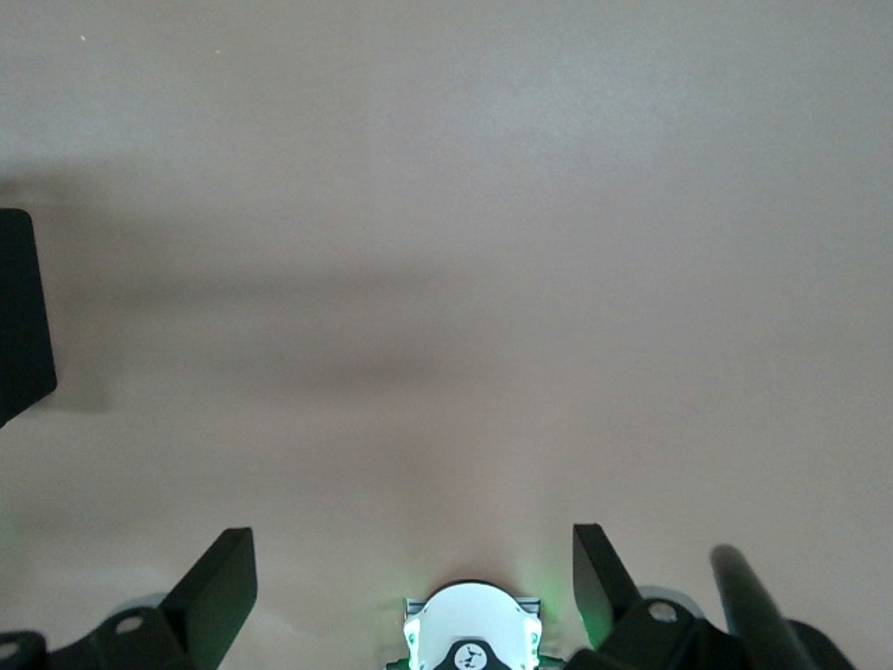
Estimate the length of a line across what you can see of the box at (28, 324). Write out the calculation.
Physical size ~ 22.6 cm
Endpoints: (28, 214), (28, 408)
Apparent size = 408 - 214 = 194 px
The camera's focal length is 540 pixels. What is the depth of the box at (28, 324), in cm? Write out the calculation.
Distance = focal length * physical size / apparent size = 540 * 22.6 / 194 = 62.9 cm
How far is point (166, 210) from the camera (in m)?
0.614
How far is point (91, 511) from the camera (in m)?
0.733
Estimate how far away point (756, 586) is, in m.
0.128
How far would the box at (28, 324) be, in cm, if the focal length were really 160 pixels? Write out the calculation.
Distance = focal length * physical size / apparent size = 160 * 22.6 / 194 = 18.6 cm
